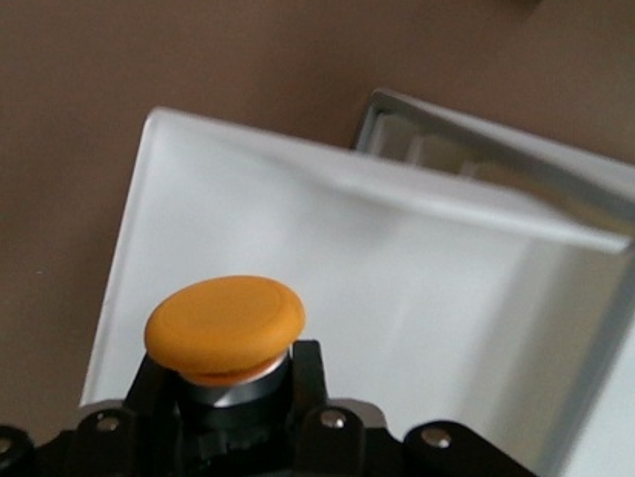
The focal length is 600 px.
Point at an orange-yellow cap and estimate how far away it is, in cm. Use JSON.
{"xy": [219, 329], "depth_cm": 13.6}
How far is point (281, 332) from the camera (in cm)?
13.8
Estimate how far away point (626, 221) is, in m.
0.22
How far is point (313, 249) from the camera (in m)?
0.26
